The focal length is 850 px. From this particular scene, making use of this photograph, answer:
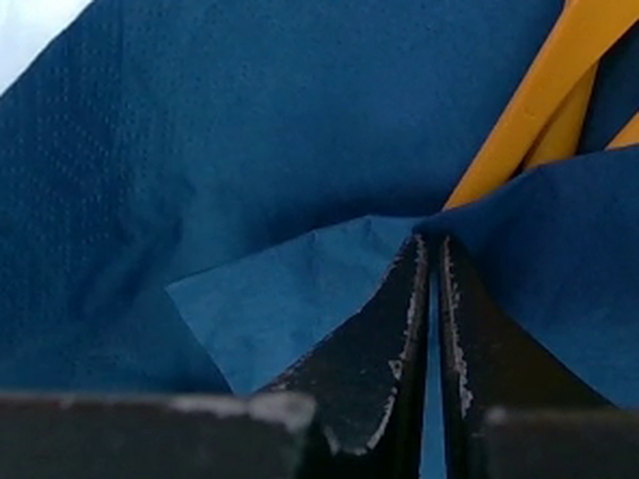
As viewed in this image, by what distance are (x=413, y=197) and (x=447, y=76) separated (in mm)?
26

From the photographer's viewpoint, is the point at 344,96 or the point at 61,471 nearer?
the point at 61,471

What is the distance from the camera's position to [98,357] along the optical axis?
0.713 feet

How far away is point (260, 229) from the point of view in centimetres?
18.5

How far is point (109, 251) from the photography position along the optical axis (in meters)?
0.204

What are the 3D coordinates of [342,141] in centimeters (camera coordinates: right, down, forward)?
(0.5, -1.9, 16.6)

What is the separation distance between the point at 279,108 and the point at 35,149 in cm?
6.1

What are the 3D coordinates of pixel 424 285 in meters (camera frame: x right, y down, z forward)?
(0.015, 0.007, 0.123)

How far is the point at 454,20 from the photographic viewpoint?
145 mm

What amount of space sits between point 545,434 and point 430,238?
0.125 metres

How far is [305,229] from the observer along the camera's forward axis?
0.180m

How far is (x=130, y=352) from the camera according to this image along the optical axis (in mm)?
215

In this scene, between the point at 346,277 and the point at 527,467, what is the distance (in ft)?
0.459

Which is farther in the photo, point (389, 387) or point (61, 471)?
point (389, 387)

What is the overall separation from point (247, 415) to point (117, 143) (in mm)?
165

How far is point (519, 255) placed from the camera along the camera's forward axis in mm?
150

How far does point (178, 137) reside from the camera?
0.605 ft

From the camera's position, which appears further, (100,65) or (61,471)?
(100,65)

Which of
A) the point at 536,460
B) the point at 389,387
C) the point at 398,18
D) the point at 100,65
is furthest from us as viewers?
the point at 100,65

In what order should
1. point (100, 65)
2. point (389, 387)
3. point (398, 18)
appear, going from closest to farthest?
point (389, 387)
point (398, 18)
point (100, 65)

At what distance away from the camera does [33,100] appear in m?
0.192

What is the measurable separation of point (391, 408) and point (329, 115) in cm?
9.7

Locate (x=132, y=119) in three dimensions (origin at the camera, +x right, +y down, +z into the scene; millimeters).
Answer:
(-40, -26, 188)
